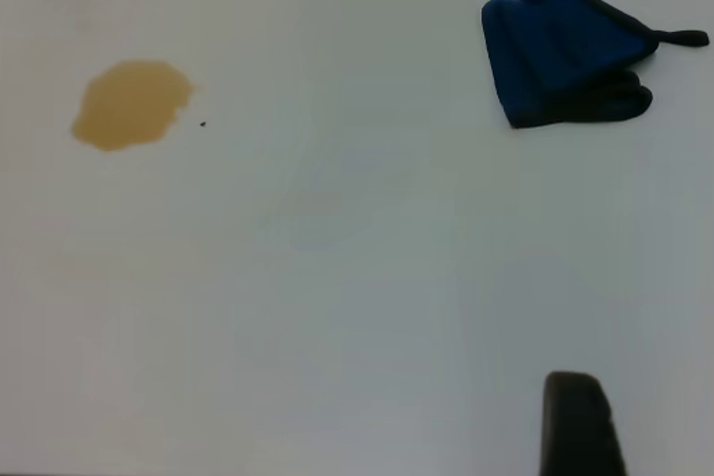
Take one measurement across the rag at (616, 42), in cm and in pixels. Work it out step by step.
True size ≈ 16.1 cm
Edge pixels: (488, 52), (707, 36)
Apparent size = √((707 − 488)² + (52 − 36)²) = 220 px
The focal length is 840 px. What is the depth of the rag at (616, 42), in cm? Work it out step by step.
Depth = focal length × true size / apparent size = 840 × 16.1 / 220 = 61.5 cm
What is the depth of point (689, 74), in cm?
60.5
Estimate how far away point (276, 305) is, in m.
0.519
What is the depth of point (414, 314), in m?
0.511
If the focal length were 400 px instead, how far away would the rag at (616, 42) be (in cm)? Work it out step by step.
Depth = focal length × true size / apparent size = 400 × 16.1 / 220 = 29.3 cm
